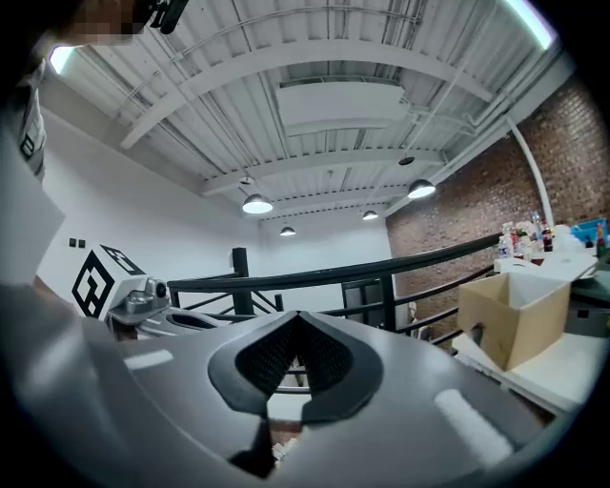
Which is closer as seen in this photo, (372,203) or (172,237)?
(172,237)

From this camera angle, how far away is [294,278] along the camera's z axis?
723 millimetres

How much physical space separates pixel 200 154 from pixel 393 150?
3694mm

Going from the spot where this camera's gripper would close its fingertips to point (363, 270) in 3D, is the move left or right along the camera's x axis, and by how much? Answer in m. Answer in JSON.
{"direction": "right", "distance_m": 0.322}

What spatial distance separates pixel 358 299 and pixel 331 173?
5266 millimetres

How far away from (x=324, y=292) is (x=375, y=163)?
506.7 centimetres

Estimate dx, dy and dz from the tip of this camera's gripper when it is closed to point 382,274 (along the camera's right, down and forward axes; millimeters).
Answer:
(429, 131, 575)

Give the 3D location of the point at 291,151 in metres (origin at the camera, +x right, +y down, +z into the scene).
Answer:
(-0.195, -1.661, 2.441)

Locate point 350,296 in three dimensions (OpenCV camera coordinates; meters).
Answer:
(2.133, 2.510, 5.888)

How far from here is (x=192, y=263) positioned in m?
2.43

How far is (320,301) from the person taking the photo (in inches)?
229.32

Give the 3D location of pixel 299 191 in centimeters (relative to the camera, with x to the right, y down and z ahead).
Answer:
(-5.5, -143.3, 410.5)

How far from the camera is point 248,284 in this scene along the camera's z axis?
2.443 ft

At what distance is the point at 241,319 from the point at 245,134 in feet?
8.08

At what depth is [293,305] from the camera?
19.226 feet

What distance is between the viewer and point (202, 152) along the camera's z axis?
6.619 ft

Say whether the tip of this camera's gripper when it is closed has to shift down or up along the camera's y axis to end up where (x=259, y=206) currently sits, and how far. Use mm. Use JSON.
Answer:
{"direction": "up", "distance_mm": 619}

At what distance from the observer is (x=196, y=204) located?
2.64m

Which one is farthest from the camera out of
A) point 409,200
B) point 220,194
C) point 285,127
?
point 409,200

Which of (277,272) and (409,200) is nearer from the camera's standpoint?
(409,200)

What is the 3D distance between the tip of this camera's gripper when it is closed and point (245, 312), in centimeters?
208.8

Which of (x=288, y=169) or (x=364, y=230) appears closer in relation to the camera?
(x=288, y=169)

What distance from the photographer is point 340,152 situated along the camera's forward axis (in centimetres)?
248.4

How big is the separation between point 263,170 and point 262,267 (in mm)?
4361

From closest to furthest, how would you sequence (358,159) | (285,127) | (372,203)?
(285,127) < (358,159) < (372,203)

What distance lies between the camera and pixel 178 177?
2.11 m

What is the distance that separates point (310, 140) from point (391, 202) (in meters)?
4.90
